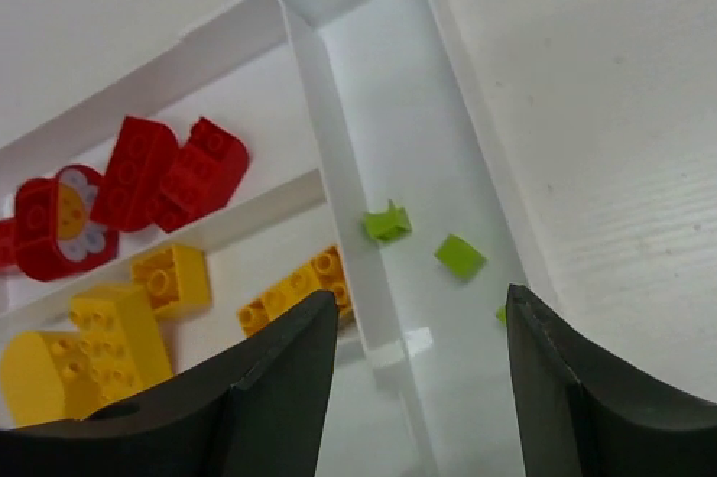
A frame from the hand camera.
**Question:** Please say distance from gripper finger tip until the yellow brick at pixel (172, 272).
**Answer:** 19.8 cm.

